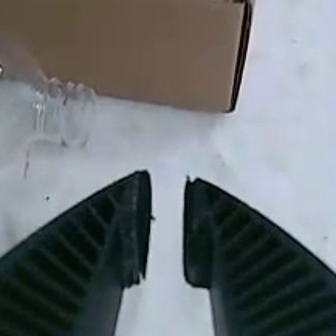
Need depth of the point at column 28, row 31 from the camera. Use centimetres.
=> 20.6cm
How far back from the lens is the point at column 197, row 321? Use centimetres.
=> 19.4cm
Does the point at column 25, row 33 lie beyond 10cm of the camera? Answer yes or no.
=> yes
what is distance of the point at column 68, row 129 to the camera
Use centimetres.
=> 22.5cm
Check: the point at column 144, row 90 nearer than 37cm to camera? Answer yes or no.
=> yes
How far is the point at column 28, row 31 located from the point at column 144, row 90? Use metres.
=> 0.040m
